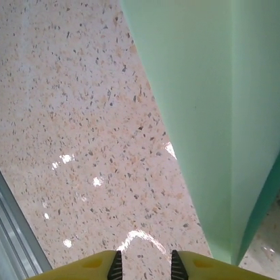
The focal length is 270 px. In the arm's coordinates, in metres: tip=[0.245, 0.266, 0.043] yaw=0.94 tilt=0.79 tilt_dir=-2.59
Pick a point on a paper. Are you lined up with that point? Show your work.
Paper: at (223, 102)
Going straight down, the gripper lands at: (201, 230)
Error right in the image ≈ 0.008 m
Error up in the image ≈ 0.055 m
Image right, in the arm's axes = (cos(yaw), sin(yaw)) = (cos(0.94), sin(0.94)) = (0.590, 0.808)
Image up, in the arm's axes = (-sin(yaw), cos(yaw)) = (-0.808, 0.590)
Move = error right * image right + error up * image up = 0.008 * (0.590, 0.808) + 0.055 * (-0.808, 0.590) = (-0.040, 0.039) m
New position = tip + move = (0.245, 0.266) + (-0.040, 0.039) = (0.205, 0.305) m
Distance to move = sqrt((-0.040)^2 + 0.039^2) = 0.056 m
Lined up (within 0.02 m)? 0.056 >= 0.02, so no
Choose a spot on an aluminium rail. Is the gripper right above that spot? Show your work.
Aluminium rail: at (11, 217)
Going straight down, the gripper lands at: (201, 230)
Error right in the image ≈ -0.255 m
Error up in the image ≈ -0.066 m, ignoring height (the point only appears above the landing spot because of the viewpoint)
Image right, in the arm's axes = (cos(yaw), sin(yaw)) = (cos(0.94), sin(0.94)) = (0.590, 0.808)
Image up, in the arm's axes = (-sin(yaw), cos(yaw)) = (-0.808, 0.590)
Move = error right * image right + error up * image up = -0.255 * (0.590, 0.808) + (-0.066) * (-0.808, 0.590) = (-0.097, -0.245) m
New position = tip + move = (0.245, 0.266) + (-0.097, -0.245) = (0.148, 0.021) m
Distance to move = sqrt((-0.097)^2 + (-0.245)^2) = 0.264 m
Lined up (within 0.02 m)? 0.264 >= 0.02, so no
